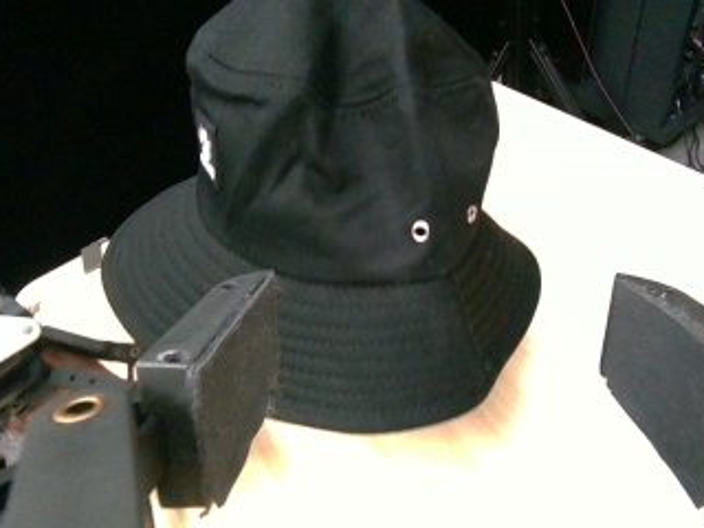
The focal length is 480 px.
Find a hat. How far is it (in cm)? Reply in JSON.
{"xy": [346, 108], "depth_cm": 21.1}
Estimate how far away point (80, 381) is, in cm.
26.6
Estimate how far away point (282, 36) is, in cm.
20.2
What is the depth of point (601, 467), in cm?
29.6
